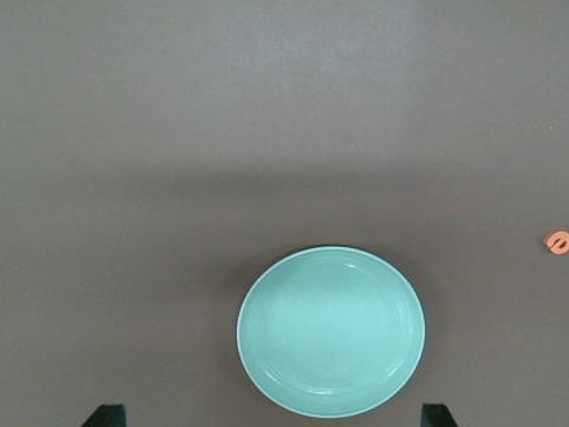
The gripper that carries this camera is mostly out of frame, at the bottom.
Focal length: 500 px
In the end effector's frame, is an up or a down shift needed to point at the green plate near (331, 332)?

Down.

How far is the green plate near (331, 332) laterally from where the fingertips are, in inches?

1.5 in right.

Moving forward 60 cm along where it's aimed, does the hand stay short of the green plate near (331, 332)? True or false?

False.

